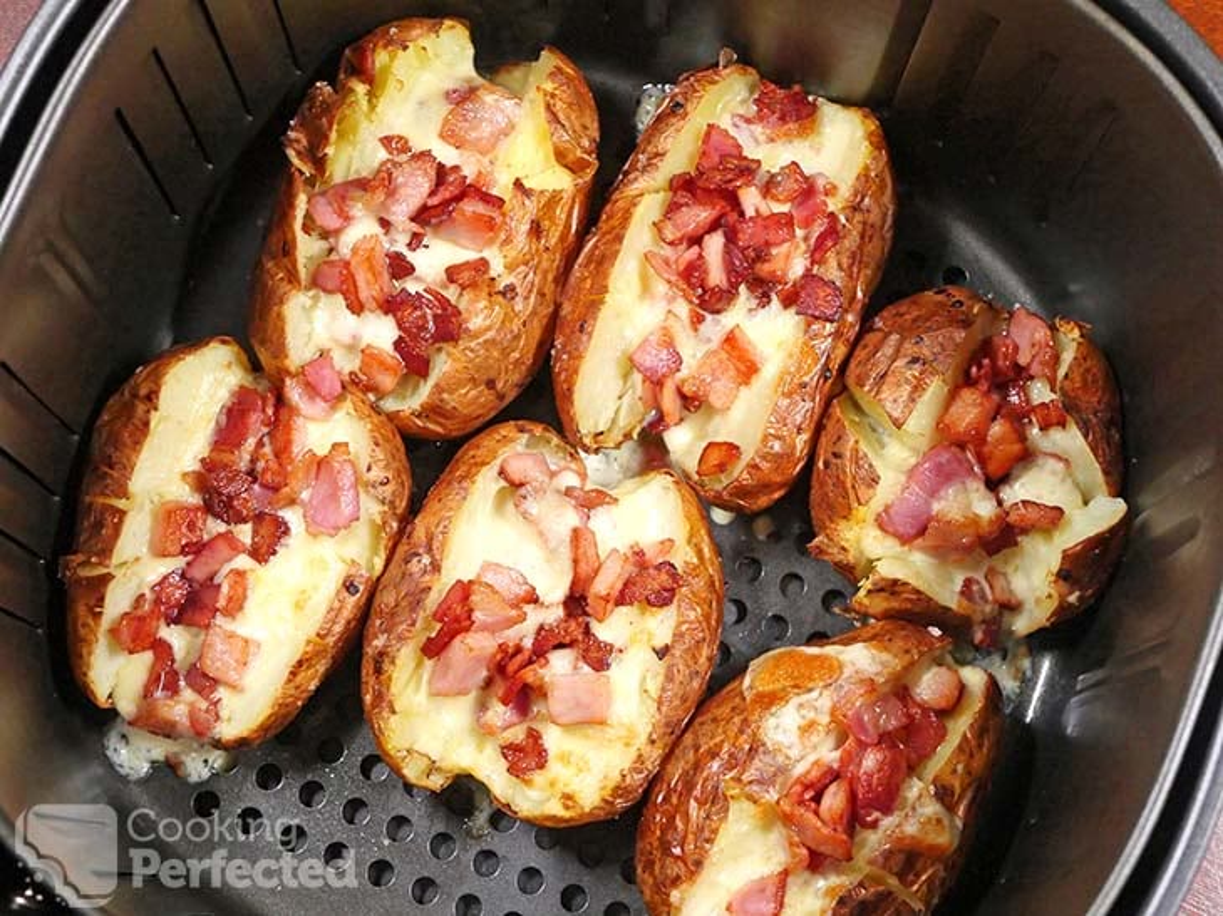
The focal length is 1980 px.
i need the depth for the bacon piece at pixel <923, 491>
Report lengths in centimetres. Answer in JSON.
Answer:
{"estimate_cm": 45.5}
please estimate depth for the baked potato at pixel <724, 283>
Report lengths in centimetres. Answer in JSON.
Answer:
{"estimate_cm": 46.5}
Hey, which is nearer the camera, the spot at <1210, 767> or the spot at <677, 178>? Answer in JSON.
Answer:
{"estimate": "spot at <1210, 767>"}
